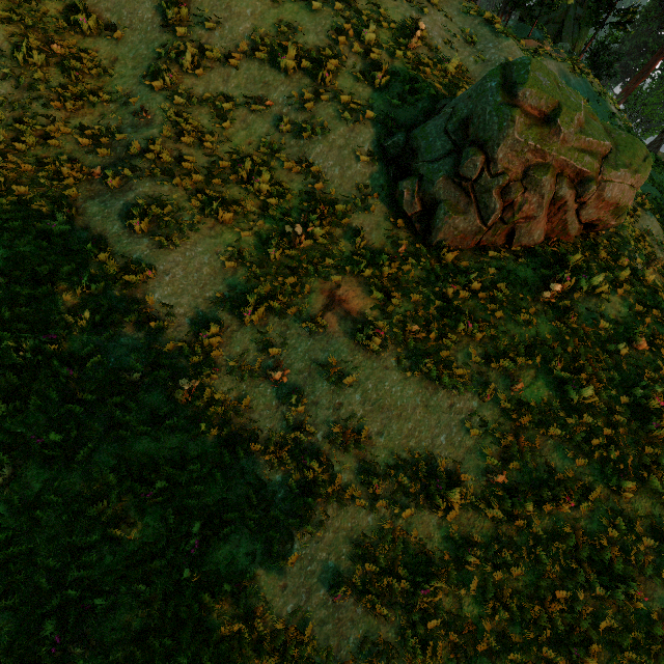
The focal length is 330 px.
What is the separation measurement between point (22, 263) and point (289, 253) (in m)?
5.26

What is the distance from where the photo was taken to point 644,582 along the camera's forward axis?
21.0 feet

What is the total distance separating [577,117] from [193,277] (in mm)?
9177

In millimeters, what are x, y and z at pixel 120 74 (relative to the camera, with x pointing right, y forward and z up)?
(-5440, 8555, 6643)

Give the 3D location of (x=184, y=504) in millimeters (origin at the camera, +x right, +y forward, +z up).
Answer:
(-2769, 6219, -3236)

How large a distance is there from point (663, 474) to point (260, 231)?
10.2 m

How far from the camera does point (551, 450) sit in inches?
278

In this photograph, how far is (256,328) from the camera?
7.45 m

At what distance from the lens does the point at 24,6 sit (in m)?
8.20

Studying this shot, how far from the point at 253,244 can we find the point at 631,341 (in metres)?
9.40

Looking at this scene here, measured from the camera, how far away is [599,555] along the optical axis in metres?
6.43

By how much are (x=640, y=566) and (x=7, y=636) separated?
10.9 m

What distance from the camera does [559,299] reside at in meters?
8.28

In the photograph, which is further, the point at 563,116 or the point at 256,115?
the point at 256,115

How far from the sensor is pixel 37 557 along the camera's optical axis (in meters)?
5.23

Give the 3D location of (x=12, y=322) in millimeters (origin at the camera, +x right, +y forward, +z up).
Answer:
(-5683, 5914, 176)

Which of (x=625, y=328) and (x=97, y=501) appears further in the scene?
(x=625, y=328)

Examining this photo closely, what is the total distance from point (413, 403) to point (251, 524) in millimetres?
4072

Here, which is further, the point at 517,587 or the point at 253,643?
the point at 517,587

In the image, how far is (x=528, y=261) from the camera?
8523mm

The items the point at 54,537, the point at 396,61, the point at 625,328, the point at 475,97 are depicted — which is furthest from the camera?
the point at 396,61

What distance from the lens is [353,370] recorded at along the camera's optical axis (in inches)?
284

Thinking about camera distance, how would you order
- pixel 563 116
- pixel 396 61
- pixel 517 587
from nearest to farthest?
pixel 517 587
pixel 563 116
pixel 396 61
